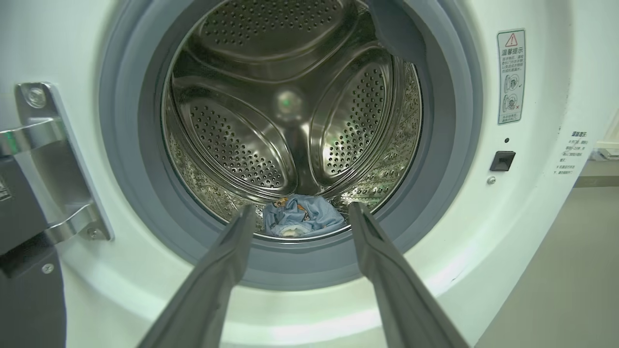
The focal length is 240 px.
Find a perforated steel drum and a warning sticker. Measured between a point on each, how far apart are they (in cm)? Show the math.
Perforated steel drum: pixel (289, 96), depth: about 47.7 cm
Warning sticker: pixel (510, 76), depth: about 19.1 cm
Difference in the image plane: about 21.6 cm
Depth difference = 47.7 - 19.1 = 28.6 cm
Straight-line distance = sqrt(difference in the image plane^2 + depth difference^2) = sqrt(21.6^2 + 28.6^2) = 35.8 cm
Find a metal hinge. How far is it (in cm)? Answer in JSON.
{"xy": [57, 160], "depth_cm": 16.2}
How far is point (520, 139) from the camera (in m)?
0.221
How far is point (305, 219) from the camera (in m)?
0.379
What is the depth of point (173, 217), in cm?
21.6
